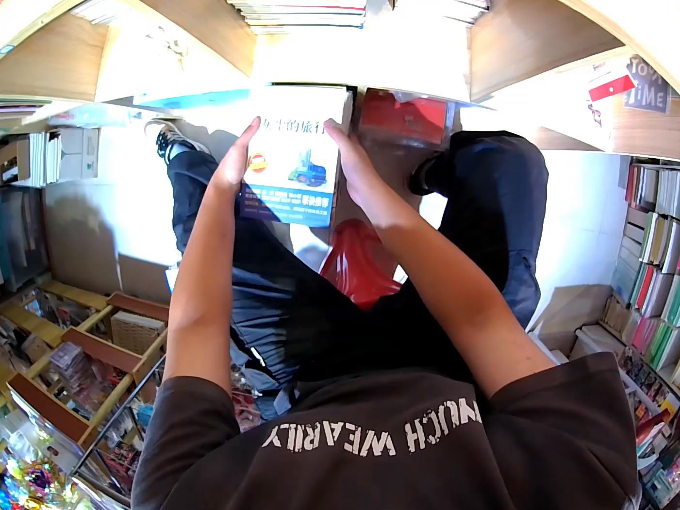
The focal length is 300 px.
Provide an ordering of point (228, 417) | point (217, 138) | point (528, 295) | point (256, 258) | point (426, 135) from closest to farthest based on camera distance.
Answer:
point (228, 417)
point (528, 295)
point (256, 258)
point (426, 135)
point (217, 138)

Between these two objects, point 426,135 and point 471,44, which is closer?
point 471,44

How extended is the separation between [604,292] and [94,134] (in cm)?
235.1

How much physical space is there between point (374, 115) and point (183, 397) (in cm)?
70.2

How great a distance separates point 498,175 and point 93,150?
1357 millimetres

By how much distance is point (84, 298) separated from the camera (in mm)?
959

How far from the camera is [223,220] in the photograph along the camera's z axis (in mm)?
437

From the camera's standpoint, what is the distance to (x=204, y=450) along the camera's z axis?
8.37 inches

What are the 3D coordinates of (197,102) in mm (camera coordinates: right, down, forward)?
(-367, -394, 639)

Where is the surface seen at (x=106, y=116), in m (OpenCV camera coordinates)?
(-0.763, -0.449, 0.676)

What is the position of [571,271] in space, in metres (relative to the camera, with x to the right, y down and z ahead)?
(1.022, 0.081, 1.024)

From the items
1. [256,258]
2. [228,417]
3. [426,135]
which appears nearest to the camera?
[228,417]

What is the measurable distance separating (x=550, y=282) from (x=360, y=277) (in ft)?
3.09

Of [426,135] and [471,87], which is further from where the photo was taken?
[426,135]

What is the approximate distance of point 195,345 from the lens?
1.018ft

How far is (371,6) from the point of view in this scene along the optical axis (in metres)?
0.39

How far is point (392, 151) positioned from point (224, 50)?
2.156 feet

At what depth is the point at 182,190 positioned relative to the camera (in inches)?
27.46

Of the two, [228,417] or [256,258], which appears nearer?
[228,417]

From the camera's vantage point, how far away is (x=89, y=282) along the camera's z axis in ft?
3.70

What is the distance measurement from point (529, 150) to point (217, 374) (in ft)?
1.81

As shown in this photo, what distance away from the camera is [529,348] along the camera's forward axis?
251 mm

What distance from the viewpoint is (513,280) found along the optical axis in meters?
0.39
